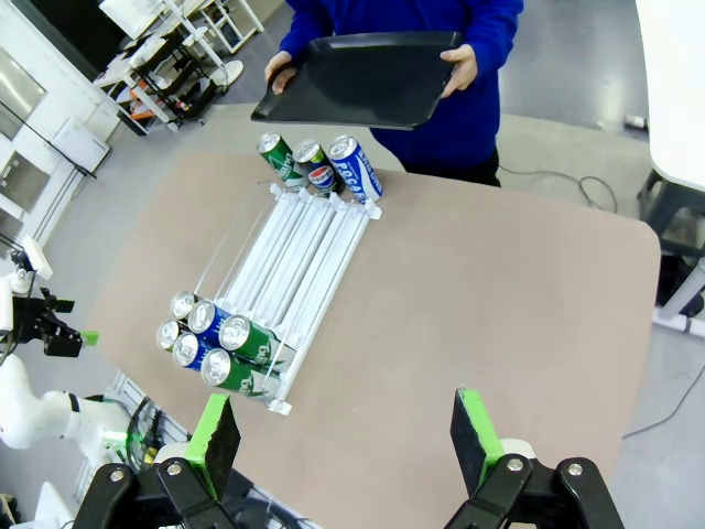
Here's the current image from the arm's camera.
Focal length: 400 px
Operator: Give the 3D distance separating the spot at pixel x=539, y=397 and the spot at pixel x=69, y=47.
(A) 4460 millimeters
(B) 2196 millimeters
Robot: (A)
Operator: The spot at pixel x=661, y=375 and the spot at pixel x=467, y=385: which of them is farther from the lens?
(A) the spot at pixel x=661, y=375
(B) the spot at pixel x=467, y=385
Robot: (A)
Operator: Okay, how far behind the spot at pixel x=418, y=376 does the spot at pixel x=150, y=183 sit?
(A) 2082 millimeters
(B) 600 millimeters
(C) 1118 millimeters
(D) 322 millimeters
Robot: (A)
